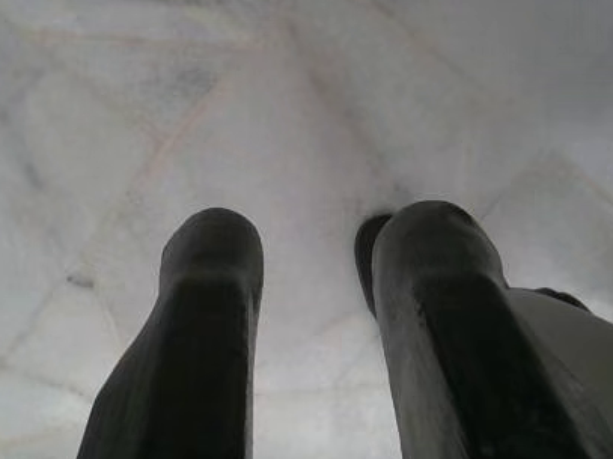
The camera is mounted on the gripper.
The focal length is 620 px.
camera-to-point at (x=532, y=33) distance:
589 mm
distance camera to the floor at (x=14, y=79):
620 mm
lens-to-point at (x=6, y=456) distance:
664 mm
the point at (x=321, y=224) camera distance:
618 mm
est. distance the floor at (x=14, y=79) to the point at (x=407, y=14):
408 mm
